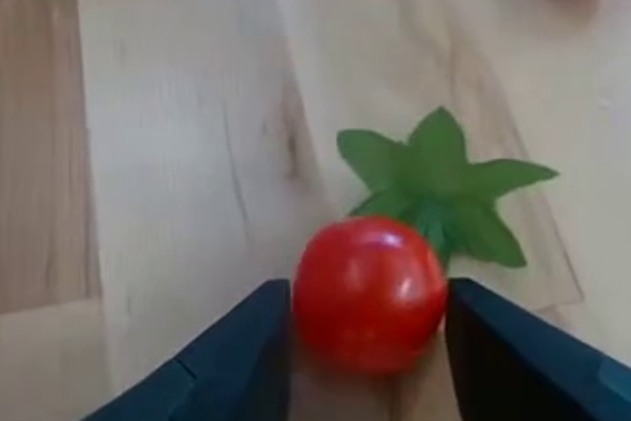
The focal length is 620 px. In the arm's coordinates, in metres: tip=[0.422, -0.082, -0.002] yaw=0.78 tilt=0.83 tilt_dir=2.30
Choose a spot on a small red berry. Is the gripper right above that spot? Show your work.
Small red berry: pixel (368, 293)
Where the gripper would land: (380, 305)
Error right in the picture ≈ -0.004 m
Error up in the picture ≈ -0.003 m
Picture right, in the arm's axes = (cos(yaw), sin(yaw)) = (cos(0.78), sin(0.78)) = (0.711, 0.703)
Picture up, in the arm's axes = (-sin(yaw), cos(yaw)) = (-0.703, 0.711)
Move = error right * picture right + error up * picture up = -0.004 * (0.711, 0.703) + (-0.003) * (-0.703, 0.711) = (-0.001, -0.005) m
Goal = tip + move = (0.422, -0.082) + (-0.001, -0.005) = (0.421, -0.087) m
Length of the move = sqrt((-0.001)^2 + (-0.005)^2) = 0.005 m
Lined up (within 0.02 m)? 0.005 < 0.02, so yes
